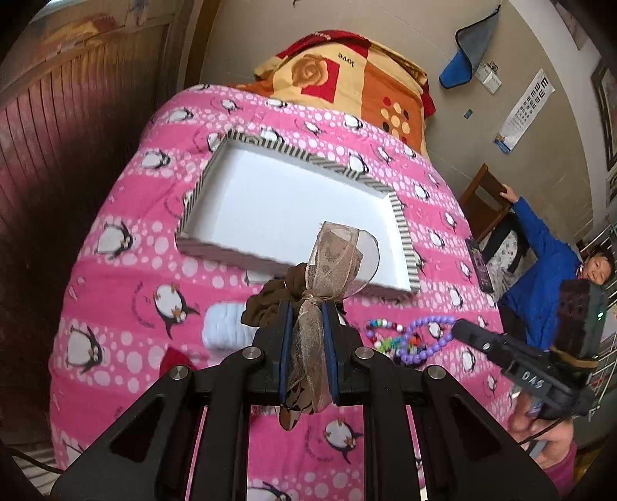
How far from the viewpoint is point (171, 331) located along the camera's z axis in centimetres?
20.1

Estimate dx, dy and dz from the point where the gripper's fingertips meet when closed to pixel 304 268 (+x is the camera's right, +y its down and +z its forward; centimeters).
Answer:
(0.0, -2.5, 0.6)

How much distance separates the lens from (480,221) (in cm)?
106.5

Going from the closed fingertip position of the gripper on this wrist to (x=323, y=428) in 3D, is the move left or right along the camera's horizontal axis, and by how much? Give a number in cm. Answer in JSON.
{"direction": "right", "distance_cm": 2.0}

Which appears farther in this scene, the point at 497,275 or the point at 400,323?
the point at 497,275

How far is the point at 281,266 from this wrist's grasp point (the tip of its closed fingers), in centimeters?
13.3

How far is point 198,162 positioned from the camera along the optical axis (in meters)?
0.323

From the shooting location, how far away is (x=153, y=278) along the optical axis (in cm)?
21.9

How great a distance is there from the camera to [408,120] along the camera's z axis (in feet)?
1.998

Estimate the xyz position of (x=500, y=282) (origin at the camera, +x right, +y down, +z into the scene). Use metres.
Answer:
(1.254, 0.195, 1.139)

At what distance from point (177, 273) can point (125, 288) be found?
0.064 m

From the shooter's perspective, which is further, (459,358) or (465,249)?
(465,249)

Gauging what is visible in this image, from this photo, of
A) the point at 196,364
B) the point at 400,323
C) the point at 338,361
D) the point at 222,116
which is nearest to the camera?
the point at 338,361

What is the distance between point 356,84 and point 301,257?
55.0 centimetres

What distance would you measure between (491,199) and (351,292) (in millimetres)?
1379

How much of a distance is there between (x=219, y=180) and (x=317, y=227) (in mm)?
160

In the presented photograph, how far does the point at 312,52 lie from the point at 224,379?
0.744 meters

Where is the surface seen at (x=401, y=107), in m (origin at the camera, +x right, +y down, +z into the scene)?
(0.300, -0.452, 0.596)

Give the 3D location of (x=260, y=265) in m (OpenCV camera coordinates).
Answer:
(-0.050, 0.015, 0.260)

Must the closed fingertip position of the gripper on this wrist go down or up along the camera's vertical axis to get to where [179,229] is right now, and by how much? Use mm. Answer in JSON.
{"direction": "up", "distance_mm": 59}

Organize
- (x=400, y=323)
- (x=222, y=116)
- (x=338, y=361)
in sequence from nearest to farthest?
1. (x=338, y=361)
2. (x=400, y=323)
3. (x=222, y=116)

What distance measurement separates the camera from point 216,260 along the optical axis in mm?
256

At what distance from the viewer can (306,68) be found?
0.497m

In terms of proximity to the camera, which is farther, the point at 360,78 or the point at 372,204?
the point at 360,78

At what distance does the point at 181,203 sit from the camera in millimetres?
274

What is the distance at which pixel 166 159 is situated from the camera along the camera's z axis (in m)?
0.290

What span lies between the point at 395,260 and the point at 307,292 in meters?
0.294
